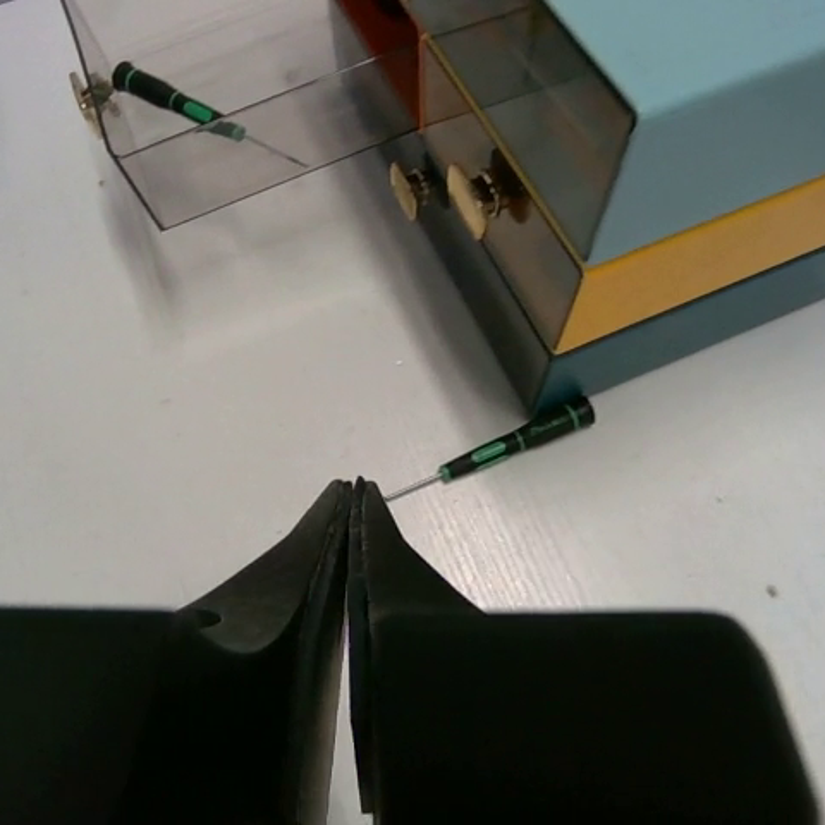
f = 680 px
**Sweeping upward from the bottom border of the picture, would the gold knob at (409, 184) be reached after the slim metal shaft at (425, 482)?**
Yes.

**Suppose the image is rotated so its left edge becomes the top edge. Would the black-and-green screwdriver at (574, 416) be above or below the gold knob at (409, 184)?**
Below.

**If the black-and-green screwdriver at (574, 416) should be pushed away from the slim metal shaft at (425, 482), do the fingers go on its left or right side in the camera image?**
Left.

